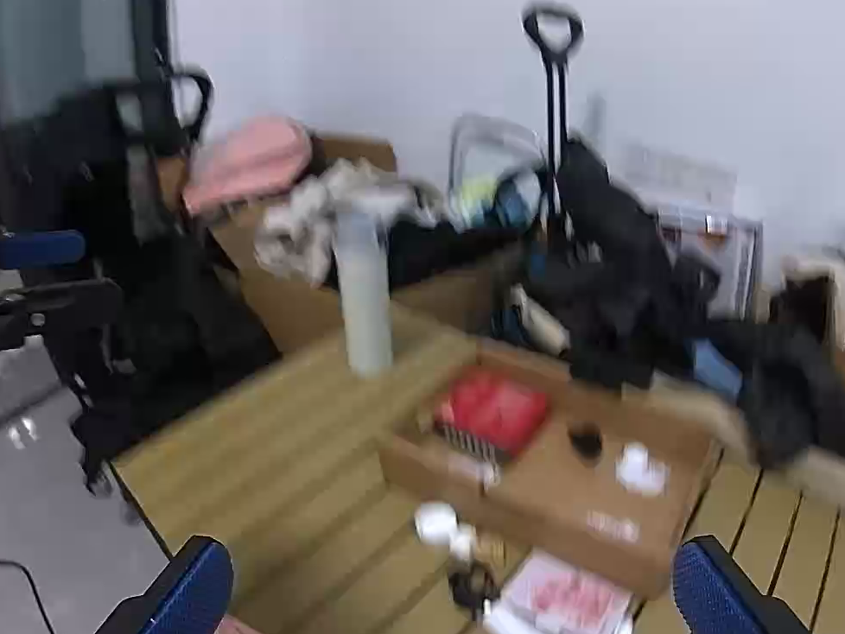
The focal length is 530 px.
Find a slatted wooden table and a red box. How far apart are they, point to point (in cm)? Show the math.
Slatted wooden table: at (290, 421), depth ~ 66.1 cm
Red box: at (495, 408), depth ~ 62.3 cm
Offset in the image plane ~ 25.9 cm
Depth offset = 66.1 - 62.3 = 3.8 cm
Distance = sqrt(offset in the image plane**2 + depth offset**2) = sqrt(25.9**2 + 3.8**2) = 26.2 cm
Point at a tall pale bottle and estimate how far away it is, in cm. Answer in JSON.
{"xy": [365, 292], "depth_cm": 66.1}
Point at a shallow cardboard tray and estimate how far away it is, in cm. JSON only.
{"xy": [644, 551], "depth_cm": 42.2}
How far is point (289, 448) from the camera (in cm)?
62.2
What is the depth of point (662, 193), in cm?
103.6
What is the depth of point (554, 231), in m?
0.984
